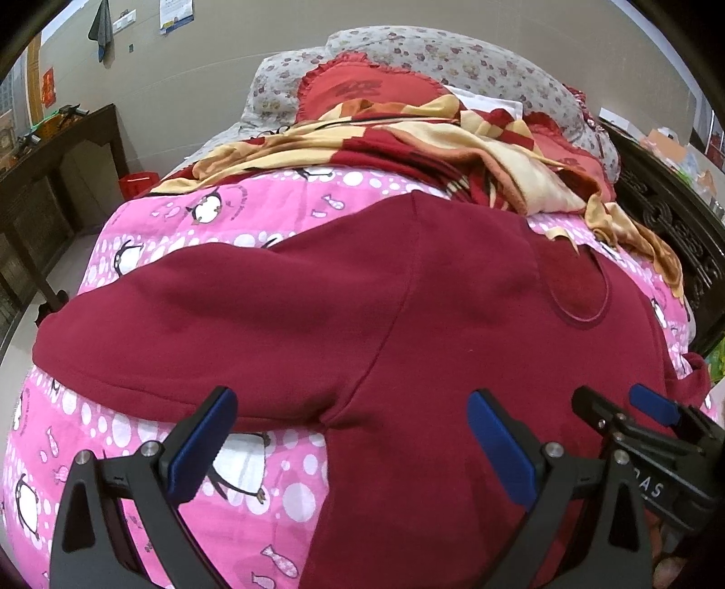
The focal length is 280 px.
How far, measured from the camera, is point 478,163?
0.237 meters

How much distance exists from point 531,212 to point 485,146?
85 millimetres

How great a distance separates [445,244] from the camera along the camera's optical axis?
0.182 metres

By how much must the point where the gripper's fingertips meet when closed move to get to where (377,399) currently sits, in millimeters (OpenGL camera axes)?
(15, -14, -16)

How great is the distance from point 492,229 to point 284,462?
22.0 centimetres

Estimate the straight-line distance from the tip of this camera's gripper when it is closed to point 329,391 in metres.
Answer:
0.022

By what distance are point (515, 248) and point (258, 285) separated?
0.190m

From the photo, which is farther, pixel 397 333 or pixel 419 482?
pixel 397 333

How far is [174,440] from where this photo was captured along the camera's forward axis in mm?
68

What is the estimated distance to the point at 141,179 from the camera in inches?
37.90

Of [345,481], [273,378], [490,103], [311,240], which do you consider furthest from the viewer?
[490,103]

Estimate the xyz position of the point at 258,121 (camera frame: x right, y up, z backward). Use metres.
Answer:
(-0.275, 0.566, -0.659)

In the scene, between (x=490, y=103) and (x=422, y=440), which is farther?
(x=490, y=103)

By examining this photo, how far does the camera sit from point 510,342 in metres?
0.163

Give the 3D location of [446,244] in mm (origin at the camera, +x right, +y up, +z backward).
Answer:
(67, 45, -182)

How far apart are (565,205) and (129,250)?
1.688 feet

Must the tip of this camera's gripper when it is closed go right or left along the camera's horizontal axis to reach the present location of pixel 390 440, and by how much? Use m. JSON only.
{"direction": "right", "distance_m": 0.022}

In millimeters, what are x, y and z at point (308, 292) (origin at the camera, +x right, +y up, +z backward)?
(-25, 11, -167)

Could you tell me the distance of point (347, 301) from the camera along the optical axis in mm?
167

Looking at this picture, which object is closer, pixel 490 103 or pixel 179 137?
pixel 490 103

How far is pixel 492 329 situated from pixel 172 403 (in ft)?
0.684

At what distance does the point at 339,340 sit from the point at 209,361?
0.082 m

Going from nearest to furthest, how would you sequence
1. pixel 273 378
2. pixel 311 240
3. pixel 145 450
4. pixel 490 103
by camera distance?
pixel 145 450, pixel 273 378, pixel 311 240, pixel 490 103

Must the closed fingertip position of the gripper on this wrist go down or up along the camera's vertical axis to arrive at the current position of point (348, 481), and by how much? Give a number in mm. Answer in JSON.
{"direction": "down", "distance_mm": 55}

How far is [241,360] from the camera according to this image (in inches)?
6.08

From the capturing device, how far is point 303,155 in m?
0.251

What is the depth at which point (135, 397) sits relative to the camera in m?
0.132
